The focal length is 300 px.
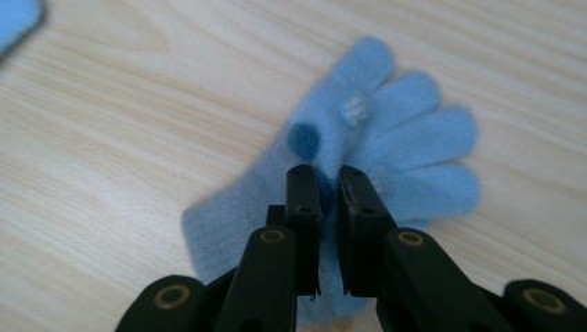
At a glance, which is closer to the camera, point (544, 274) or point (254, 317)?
point (254, 317)

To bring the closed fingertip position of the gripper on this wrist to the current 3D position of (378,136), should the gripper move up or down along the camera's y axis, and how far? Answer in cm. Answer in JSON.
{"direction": "up", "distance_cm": 1.8}

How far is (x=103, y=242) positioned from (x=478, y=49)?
178 millimetres

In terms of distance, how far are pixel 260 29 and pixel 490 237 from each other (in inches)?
5.02

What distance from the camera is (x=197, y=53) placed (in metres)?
0.13

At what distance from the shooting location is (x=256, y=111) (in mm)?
127

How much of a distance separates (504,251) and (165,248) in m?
0.14

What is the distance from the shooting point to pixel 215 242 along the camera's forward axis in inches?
3.93

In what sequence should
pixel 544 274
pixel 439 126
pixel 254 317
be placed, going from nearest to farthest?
pixel 254 317, pixel 439 126, pixel 544 274

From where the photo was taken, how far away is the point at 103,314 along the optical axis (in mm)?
126

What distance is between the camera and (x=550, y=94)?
120 millimetres

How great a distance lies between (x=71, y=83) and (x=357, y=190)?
134mm

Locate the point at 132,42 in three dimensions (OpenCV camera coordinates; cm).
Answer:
(-7.0, -5.5, 13.1)

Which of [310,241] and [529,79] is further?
[529,79]

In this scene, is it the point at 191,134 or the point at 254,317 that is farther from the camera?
the point at 191,134

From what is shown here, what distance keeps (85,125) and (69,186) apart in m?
0.03

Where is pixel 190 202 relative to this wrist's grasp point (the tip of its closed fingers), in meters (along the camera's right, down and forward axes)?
(-0.052, 0.007, 0.014)

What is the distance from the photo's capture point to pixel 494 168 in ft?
0.40

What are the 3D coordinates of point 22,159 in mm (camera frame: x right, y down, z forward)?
(-119, -3, 132)

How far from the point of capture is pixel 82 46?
0.435 feet

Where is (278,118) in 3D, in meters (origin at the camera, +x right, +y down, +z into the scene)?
(-0.006, -0.020, 0.126)

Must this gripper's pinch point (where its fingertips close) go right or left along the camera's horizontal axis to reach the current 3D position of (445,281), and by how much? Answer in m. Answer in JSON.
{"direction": "right", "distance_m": 0.019}

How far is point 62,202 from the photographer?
0.13 m

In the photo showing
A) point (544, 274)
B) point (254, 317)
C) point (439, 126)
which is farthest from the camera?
point (544, 274)

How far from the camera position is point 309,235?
6.9 cm

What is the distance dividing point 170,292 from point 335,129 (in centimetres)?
6.1

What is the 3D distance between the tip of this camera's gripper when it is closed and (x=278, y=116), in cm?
3.5
